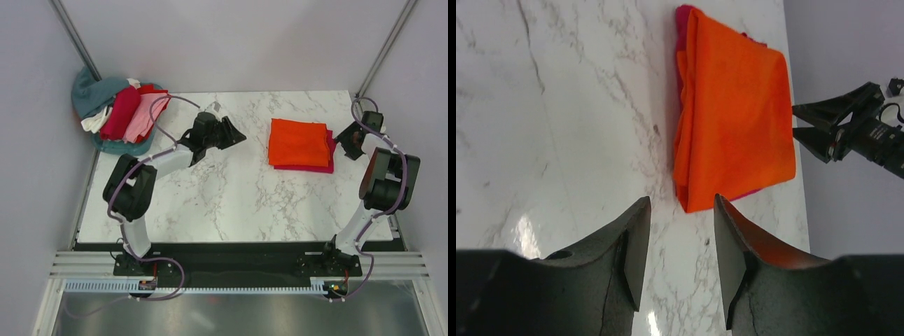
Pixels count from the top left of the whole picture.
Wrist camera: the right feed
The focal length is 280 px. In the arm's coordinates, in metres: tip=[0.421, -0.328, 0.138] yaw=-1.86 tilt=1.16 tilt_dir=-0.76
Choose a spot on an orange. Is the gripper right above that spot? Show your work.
Orange: at (736, 112)
Going straight down, the gripper lands at: (577, 199)
Gap right in the picture ~ 0.167 m
Gap up in the picture ~ 0.100 m
Picture right, in the arm's axes = (cos(yaw), sin(yaw)) = (cos(-1.86), sin(-1.86)) = (-0.285, -0.958)
Picture up, in the arm's axes = (-sin(yaw), cos(yaw)) = (0.958, -0.285)
Move = gap right * picture right + gap up * picture up = 0.167 * (-0.285, -0.958) + 0.100 * (0.958, -0.285) = (0.048, -0.188) m
Goal = tip + move = (0.421, -0.328) + (0.048, -0.188) = (0.469, -0.516) m
Length of the move = sqrt(0.048**2 + (-0.188)**2) = 0.194 m
Lined up (within 0.02 m)? 0.194 >= 0.02, so no
